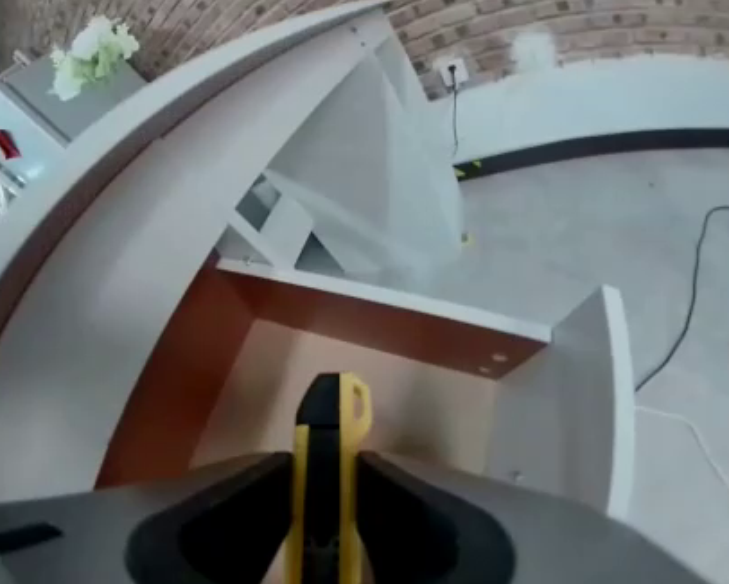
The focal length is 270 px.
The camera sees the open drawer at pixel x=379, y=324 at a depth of 21.4 centimeters.
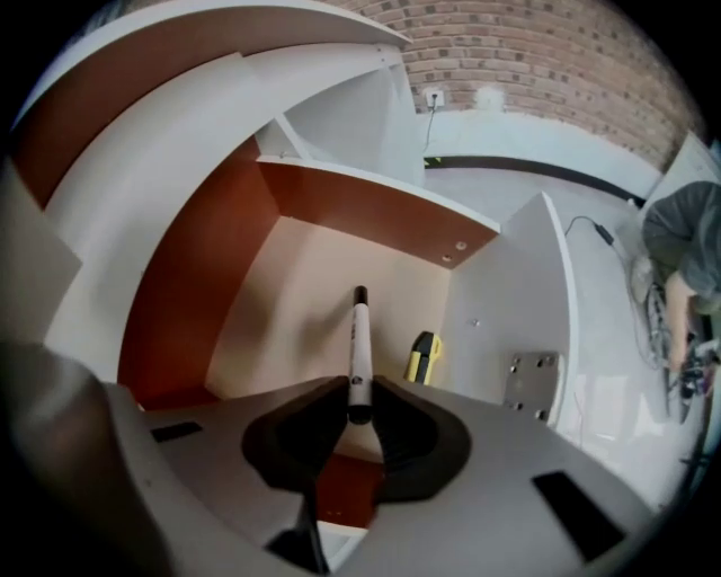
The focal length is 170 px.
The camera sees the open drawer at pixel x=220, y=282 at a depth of 15.9 centimeters.
